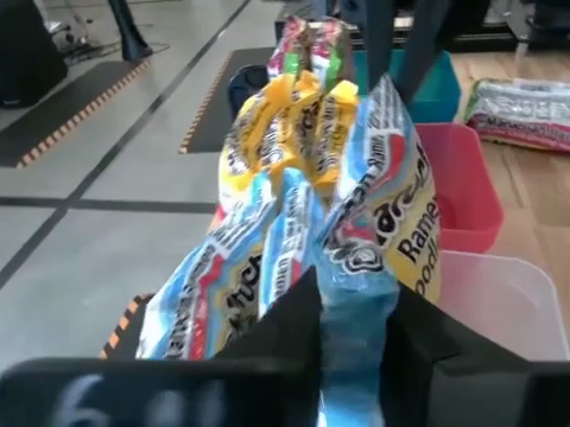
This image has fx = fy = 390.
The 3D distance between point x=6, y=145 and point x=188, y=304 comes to 2.79 metres.
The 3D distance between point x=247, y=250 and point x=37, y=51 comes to 3.37 metres.
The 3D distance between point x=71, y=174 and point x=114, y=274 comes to 0.85 metres.
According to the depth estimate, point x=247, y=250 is 0.18 metres from the camera.
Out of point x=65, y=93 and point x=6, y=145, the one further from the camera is point x=65, y=93.
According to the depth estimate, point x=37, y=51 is 2.83 metres from the camera.
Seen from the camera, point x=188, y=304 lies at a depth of 0.16 metres.
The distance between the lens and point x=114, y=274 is 1.48 metres.
